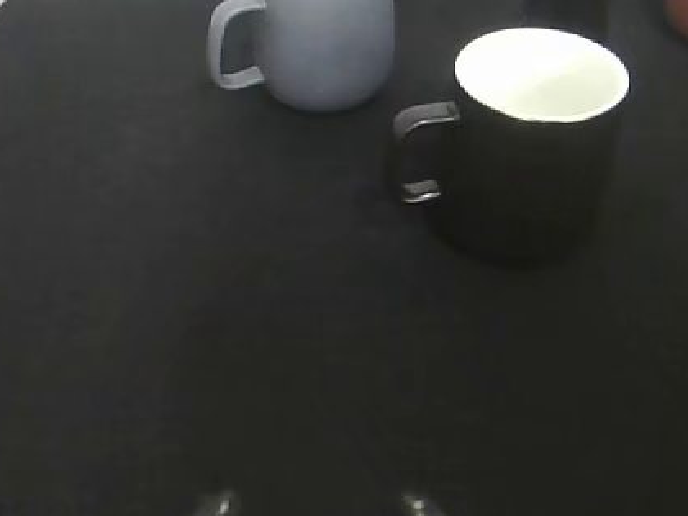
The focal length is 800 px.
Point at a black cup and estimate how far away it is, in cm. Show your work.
Position in the image: (531, 120)
Edge pixels: (478, 253), (528, 27)
Apparent size = sqrt((528 - 478)^2 + (253 - 27)^2) = 231 px
Real size: about 11.2 cm
Distance = focal length * real size / apparent size = 800 * 11.2 / 231 = 38.8 cm
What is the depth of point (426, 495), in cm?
32.2
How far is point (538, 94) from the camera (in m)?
0.389
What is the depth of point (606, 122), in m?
0.371
